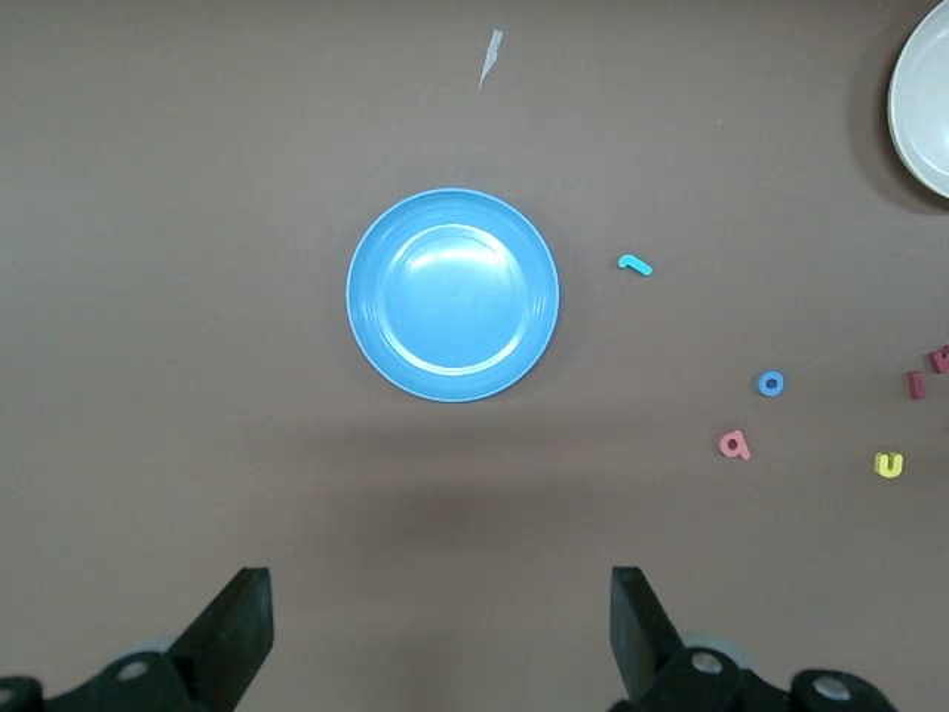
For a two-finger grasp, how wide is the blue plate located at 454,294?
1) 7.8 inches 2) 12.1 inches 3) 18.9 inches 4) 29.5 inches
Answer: 1
